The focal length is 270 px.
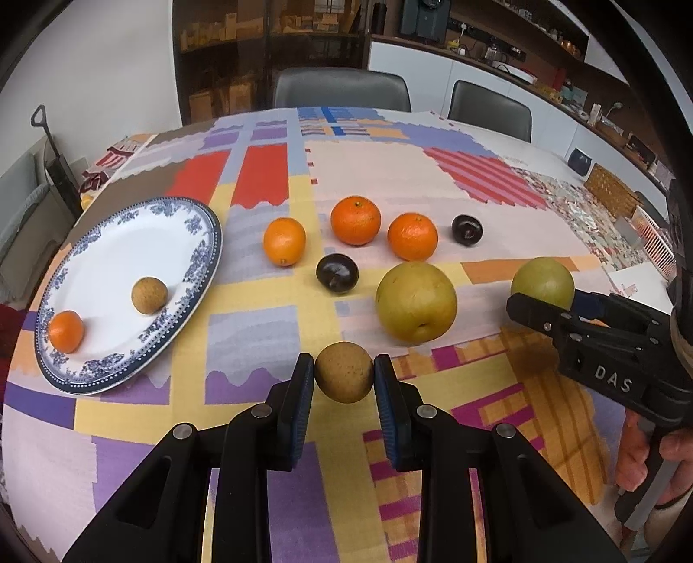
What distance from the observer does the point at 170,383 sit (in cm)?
13.2

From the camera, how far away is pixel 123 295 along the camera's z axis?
16.1cm

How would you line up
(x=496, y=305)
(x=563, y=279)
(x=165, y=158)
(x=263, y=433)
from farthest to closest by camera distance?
(x=165, y=158) > (x=496, y=305) > (x=563, y=279) > (x=263, y=433)

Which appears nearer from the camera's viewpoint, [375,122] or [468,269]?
[468,269]

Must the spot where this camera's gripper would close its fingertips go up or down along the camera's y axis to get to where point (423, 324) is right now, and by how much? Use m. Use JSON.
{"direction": "up", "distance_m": 0.019}

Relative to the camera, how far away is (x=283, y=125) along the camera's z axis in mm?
413

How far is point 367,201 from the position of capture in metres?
0.201

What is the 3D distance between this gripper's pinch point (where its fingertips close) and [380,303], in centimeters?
4.0

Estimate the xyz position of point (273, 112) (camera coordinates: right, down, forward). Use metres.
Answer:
(-0.158, -0.408, 0.481)

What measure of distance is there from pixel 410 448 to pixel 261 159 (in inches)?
14.05

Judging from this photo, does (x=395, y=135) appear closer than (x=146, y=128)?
Yes

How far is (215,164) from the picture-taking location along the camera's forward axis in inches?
11.89

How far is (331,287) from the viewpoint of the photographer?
17.3 centimetres

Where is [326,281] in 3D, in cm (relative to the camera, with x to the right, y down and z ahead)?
(-1.1, -0.9, 17.2)

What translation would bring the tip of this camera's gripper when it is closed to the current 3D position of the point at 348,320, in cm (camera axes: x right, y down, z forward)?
(0.4, -1.8, 4.0)

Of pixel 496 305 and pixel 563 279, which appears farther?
pixel 496 305

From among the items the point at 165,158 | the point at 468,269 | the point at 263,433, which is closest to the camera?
the point at 263,433

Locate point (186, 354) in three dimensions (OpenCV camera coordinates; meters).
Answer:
(-0.100, 0.038, 0.145)

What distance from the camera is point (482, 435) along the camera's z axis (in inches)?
2.70

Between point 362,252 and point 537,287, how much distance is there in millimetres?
135

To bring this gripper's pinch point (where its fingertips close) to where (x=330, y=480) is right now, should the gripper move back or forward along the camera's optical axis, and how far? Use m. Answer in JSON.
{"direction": "back", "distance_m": 0.019}

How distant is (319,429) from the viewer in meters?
0.127

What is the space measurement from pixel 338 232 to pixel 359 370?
12.2 cm

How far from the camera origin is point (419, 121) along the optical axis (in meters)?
0.517

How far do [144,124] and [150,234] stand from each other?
154.9 cm

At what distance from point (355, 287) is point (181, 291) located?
0.124 m

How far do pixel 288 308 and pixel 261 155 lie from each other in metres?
0.261
